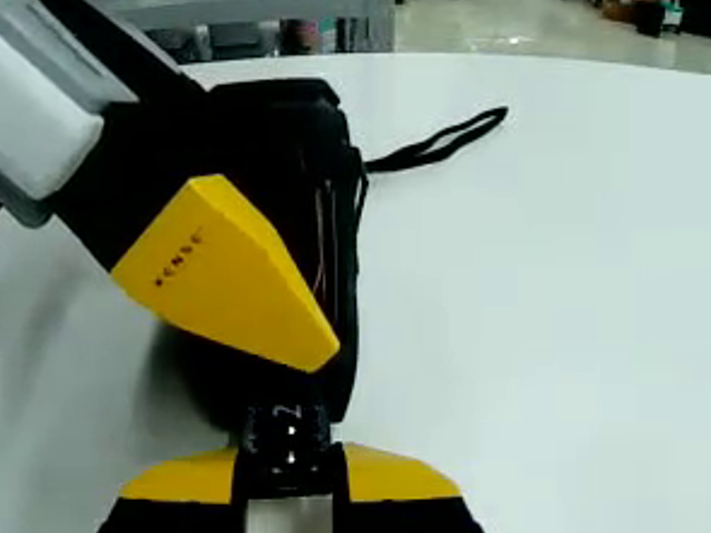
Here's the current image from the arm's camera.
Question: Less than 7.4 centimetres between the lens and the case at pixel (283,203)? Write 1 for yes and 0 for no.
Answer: 0

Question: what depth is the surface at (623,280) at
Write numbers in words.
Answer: Twenty-one centimetres.

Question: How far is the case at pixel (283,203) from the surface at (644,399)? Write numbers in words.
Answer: Fourteen centimetres.

